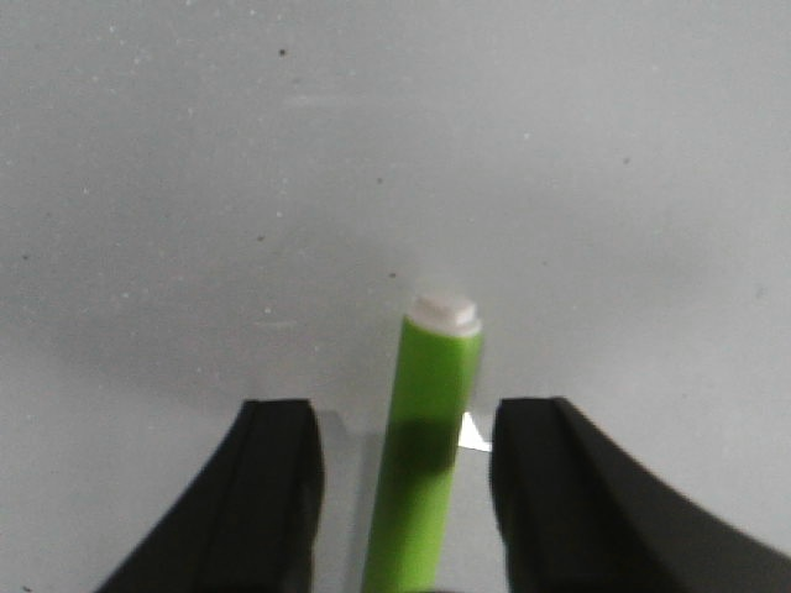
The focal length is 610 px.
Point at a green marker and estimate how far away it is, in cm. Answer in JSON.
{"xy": [440, 330], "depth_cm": 12.3}
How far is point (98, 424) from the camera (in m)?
0.133
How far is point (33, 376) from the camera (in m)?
0.130
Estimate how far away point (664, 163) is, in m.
0.122
